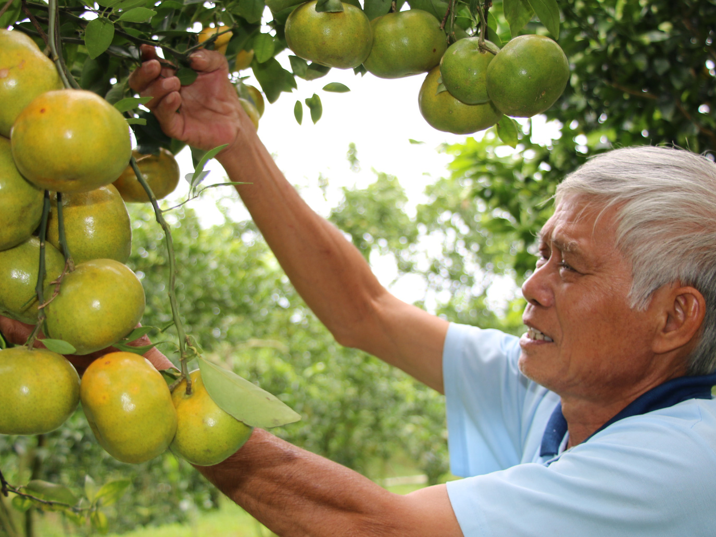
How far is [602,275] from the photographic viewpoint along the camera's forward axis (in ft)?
4.01

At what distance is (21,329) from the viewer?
2.55 ft

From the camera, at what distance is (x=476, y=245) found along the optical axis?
7994 mm

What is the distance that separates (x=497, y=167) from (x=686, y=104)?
58cm

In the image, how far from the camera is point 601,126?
225 cm

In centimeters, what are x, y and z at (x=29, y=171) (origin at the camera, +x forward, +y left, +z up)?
(49, 21, 6)

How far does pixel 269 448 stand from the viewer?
104cm

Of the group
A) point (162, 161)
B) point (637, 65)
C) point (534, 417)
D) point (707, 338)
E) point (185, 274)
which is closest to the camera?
point (162, 161)

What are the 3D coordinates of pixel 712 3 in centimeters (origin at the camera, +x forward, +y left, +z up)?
(202, -95, 71)

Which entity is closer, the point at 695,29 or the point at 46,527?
the point at 695,29

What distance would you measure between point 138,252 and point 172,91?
2.87 meters

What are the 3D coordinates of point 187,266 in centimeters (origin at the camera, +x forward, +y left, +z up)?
(389, 88, 1)

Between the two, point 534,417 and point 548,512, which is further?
point 534,417

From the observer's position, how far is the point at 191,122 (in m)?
1.10

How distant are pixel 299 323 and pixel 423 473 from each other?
139 centimetres

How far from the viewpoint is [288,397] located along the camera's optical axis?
457cm

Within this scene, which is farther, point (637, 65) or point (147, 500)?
point (147, 500)

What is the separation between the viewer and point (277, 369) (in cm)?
446

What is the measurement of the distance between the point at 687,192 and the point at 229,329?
11.6 ft

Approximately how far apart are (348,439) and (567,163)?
3.43 m

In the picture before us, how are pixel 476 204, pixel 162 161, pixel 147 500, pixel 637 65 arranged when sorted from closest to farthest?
pixel 162 161 → pixel 637 65 → pixel 147 500 → pixel 476 204

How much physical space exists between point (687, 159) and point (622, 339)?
34cm

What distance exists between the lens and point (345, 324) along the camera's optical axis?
5.35ft
